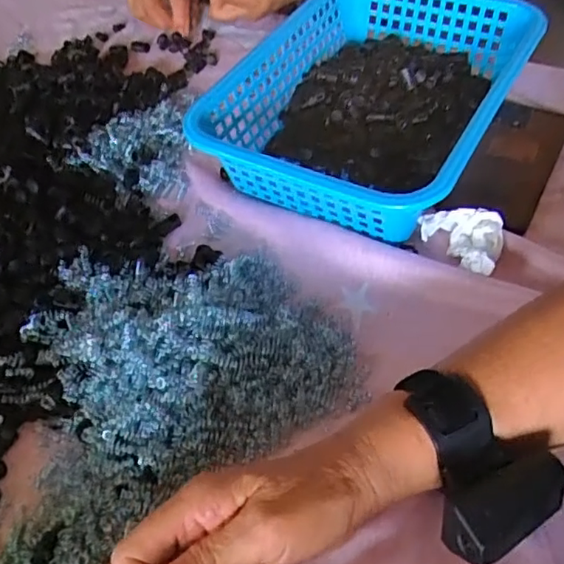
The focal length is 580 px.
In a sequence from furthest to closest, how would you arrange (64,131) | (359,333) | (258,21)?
(258,21) > (64,131) > (359,333)

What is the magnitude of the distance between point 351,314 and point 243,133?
0.660 ft

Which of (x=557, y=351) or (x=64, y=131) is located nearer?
(x=557, y=351)

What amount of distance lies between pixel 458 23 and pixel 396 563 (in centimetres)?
49.2

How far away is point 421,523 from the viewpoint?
0.320 meters

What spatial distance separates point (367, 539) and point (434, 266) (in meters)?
0.197

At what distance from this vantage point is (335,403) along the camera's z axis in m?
0.379

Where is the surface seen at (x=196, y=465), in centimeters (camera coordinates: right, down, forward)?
(-5.2, 11.2, 35.9)

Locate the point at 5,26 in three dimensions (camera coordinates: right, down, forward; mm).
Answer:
(-352, -327, 754)

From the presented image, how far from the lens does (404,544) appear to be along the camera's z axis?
1.040 ft

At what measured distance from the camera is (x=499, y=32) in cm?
55.2

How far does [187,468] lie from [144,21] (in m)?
0.540

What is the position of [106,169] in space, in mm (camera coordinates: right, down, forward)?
(-155, -100, 520)

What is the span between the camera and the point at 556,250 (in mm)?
436

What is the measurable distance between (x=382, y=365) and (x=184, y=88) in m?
0.386

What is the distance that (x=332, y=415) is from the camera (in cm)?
37.6

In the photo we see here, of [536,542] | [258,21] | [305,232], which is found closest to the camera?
[536,542]

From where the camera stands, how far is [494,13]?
540mm

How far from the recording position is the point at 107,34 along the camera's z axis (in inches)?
28.63

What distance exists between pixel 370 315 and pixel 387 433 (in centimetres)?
14.0

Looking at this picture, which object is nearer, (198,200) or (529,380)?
(529,380)

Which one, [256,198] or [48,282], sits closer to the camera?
[48,282]

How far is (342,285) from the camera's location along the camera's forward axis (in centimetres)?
44.2
